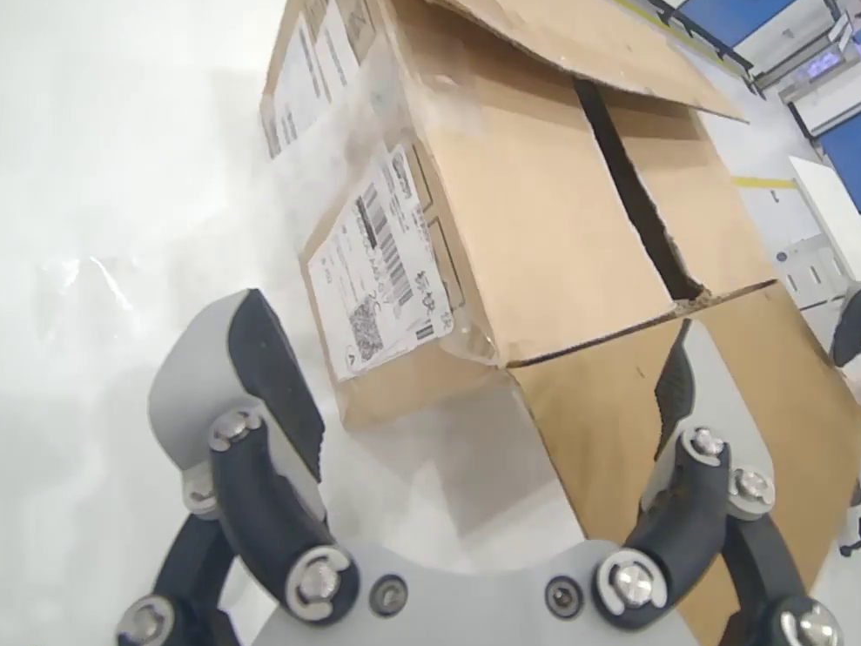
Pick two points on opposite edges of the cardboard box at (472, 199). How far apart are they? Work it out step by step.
Actual size ~ 43.3 cm
Opposite edges: (262, 103), (827, 361)
Size in the image = sqrt((827 - 262)**2 + (361 - 103)**2) = 621 px
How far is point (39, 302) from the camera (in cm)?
18.8
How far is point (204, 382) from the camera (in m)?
0.079
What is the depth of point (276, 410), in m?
0.089
